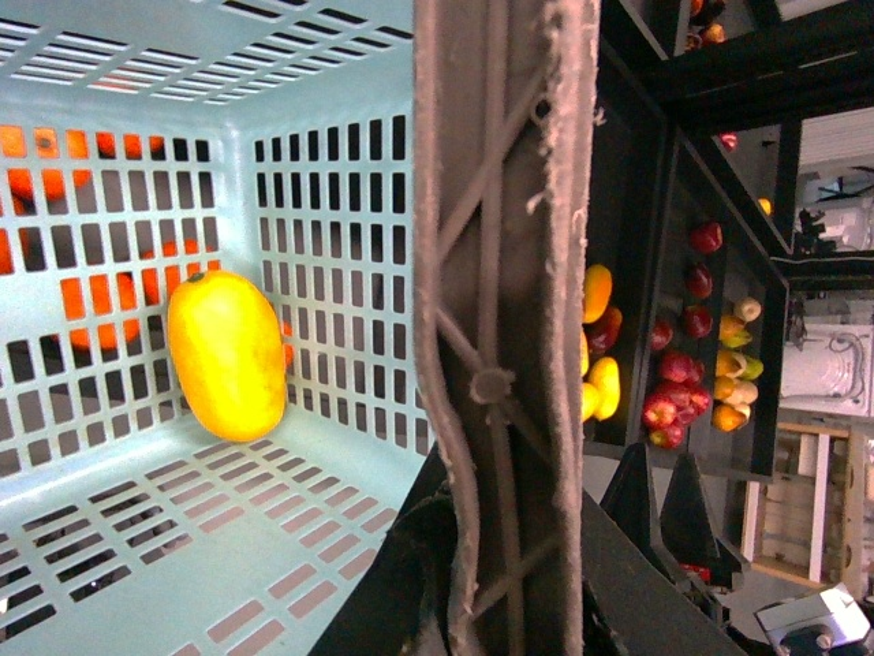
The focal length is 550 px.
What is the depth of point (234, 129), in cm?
31.8
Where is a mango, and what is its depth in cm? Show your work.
Position in the image: (226, 356)
Opposite edges: (201, 273), (259, 438)
Span in pixels = sqrt((259 - 201)^2 + (438 - 273)^2) = 175 px
Real span ≈ 10.0 cm
Depth = focal length * real span / span in pixels = 550 * 10.0 / 175 = 31.4 cm
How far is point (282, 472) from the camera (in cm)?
31.8
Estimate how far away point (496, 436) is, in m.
0.070
